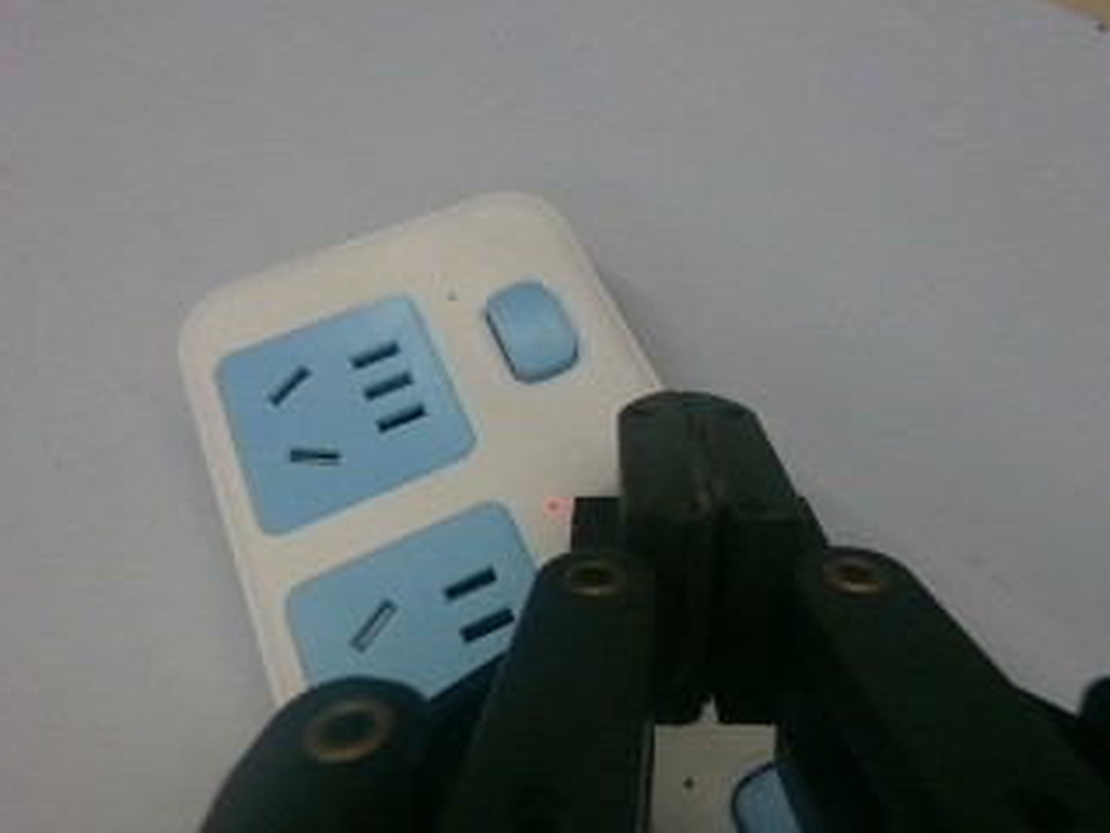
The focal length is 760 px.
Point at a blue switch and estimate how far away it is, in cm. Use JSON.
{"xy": [533, 330], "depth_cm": 12.7}
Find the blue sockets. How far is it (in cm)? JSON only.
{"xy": [341, 411], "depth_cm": 12.1}
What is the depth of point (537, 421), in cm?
12.1
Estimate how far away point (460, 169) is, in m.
0.184
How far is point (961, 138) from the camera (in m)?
0.193
